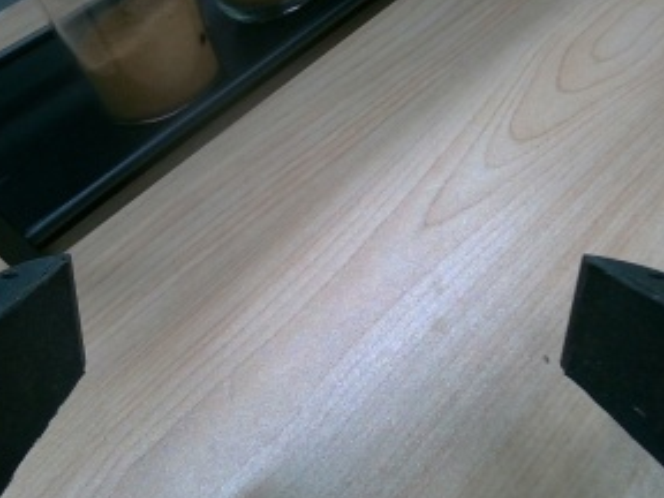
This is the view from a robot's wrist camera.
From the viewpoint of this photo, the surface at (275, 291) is 209 millimetres away.
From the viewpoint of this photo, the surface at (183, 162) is 281 millimetres away.
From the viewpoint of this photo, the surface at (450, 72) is 287 millimetres away.
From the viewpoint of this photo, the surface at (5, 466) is 67 millimetres away.
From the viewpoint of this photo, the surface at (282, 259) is 220 millimetres away.
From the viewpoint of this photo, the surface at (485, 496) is 151 millimetres away.
